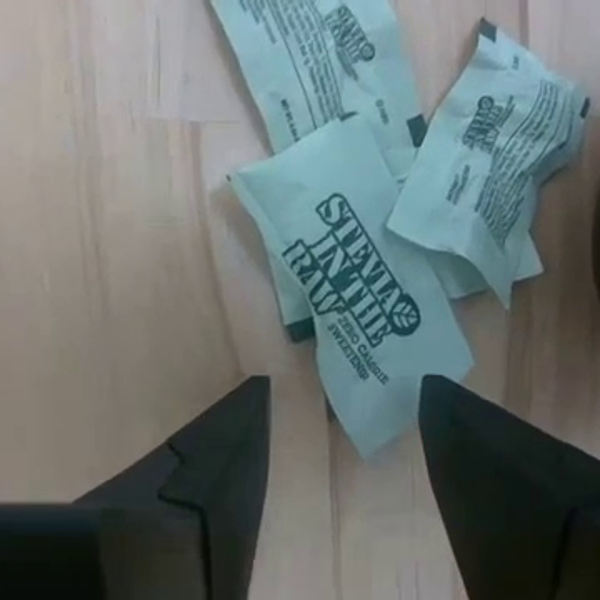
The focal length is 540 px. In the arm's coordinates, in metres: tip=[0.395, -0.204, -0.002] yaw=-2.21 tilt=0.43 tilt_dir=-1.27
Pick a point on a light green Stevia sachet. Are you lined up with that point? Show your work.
Light green Stevia sachet: at (317, 192)
Where the gripper would land: (343, 392)
Offset right in the picture ≈ -0.007 m
Offset up in the picture ≈ 0.040 m
Picture right, in the arm's axes = (cos(yaw), sin(yaw)) = (cos(-2.21), sin(-2.21)) = (-0.597, -0.803)
Picture up, in the arm's axes = (-sin(yaw), cos(yaw)) = (0.803, -0.597)
Move = offset right * picture right + offset up * picture up = -0.007 * (-0.597, -0.803) + 0.040 * (0.803, -0.597) = (0.036, -0.018) m
New position = tip + move = (0.395, -0.204) + (0.036, -0.018) = (0.431, -0.222) m
Length of the move = sqrt(0.036^2 + (-0.018)^2) = 0.040 m
Lined up (within 0.02 m)? 0.040 >= 0.02, so no
